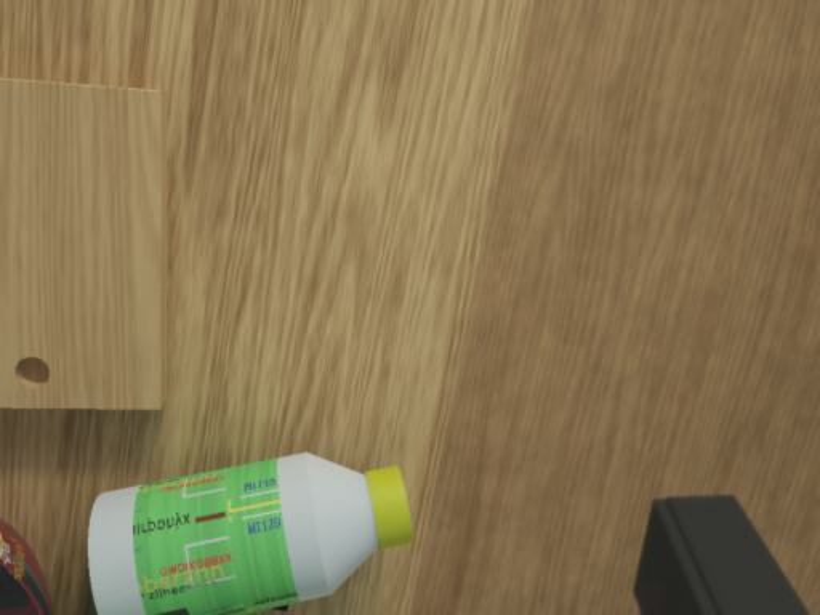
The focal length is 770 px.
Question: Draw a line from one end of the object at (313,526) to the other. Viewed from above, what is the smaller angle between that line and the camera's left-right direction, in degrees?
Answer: 8 deg

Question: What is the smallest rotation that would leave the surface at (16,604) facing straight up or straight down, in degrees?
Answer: 0 deg

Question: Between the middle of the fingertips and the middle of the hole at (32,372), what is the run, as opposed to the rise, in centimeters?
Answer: 9.9 cm

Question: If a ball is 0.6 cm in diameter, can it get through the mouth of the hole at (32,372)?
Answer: Yes

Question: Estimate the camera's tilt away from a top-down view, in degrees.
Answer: 16 deg

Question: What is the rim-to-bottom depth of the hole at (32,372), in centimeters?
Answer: 0.5 cm

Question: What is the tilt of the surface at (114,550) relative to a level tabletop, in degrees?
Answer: 39 deg

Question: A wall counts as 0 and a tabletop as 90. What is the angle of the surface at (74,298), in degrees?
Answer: 90 deg

